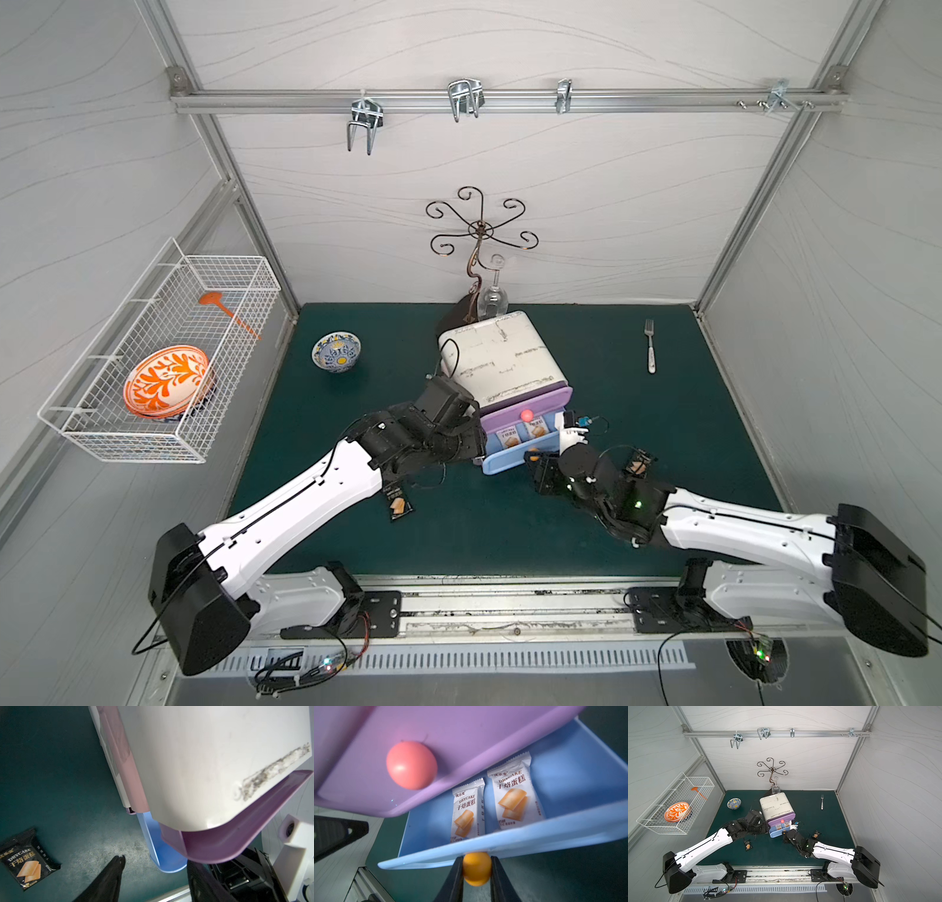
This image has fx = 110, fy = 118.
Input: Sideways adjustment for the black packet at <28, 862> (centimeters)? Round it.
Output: left 21
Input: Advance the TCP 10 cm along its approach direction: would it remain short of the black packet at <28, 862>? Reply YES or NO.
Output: NO
